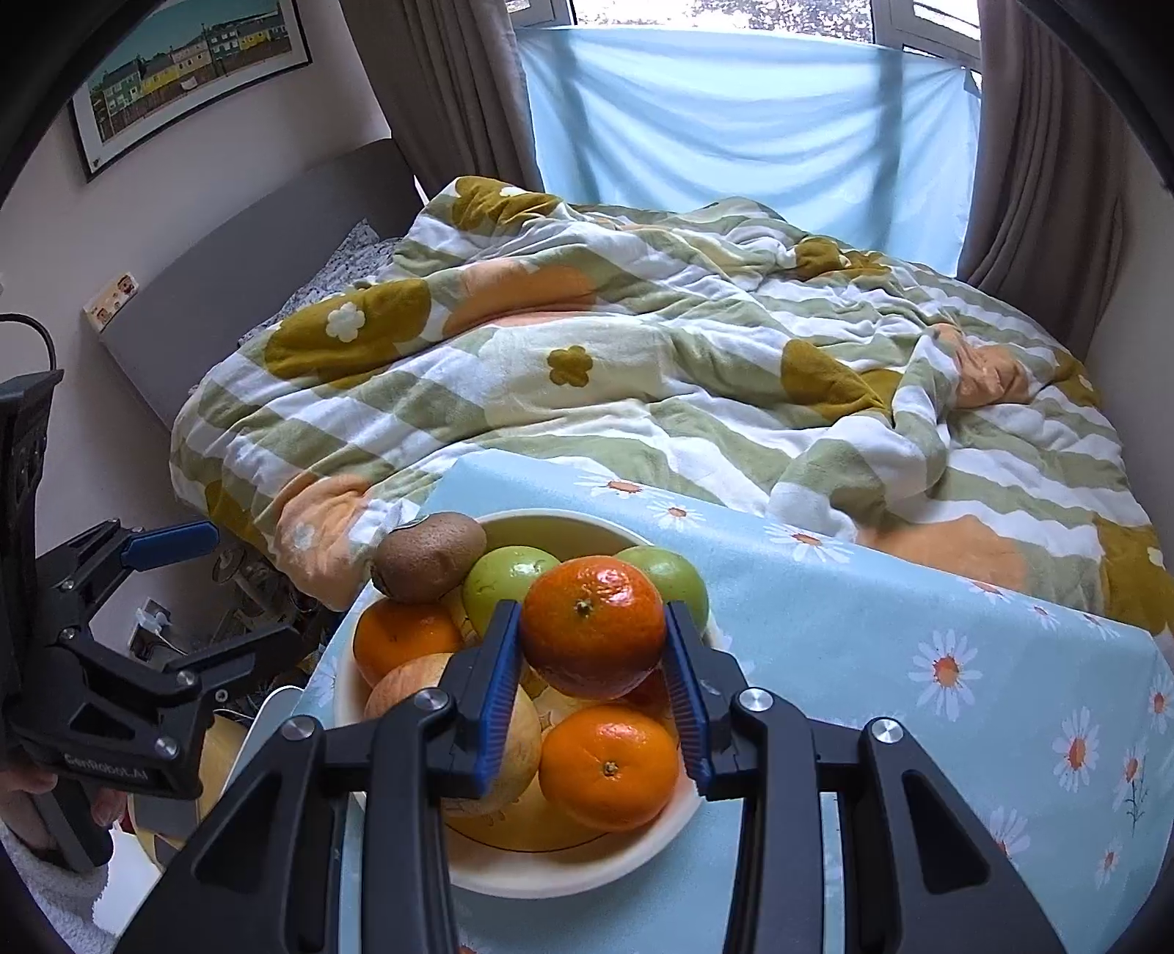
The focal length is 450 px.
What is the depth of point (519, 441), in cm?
59.0
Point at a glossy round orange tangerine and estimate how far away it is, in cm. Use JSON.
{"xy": [593, 624], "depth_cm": 10.1}
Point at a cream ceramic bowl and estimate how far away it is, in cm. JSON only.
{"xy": [580, 874], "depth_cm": 14.1}
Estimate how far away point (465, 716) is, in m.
0.07
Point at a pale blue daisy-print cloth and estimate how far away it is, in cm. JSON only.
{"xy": [918, 646], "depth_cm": 19.7}
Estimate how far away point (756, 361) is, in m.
0.56
